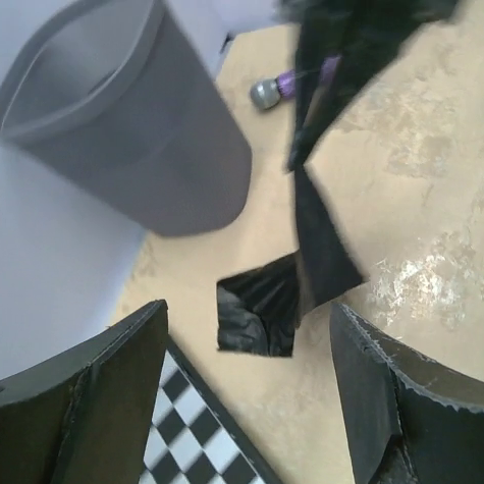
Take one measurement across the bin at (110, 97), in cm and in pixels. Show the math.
True size ≈ 24.3 cm
Opposite edges: (92, 193), (187, 39)
Apparent size = √((187 - 92)² + (193 - 39)²) = 181 px
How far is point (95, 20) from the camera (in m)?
0.569
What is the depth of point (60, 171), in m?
0.515
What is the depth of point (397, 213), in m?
0.533
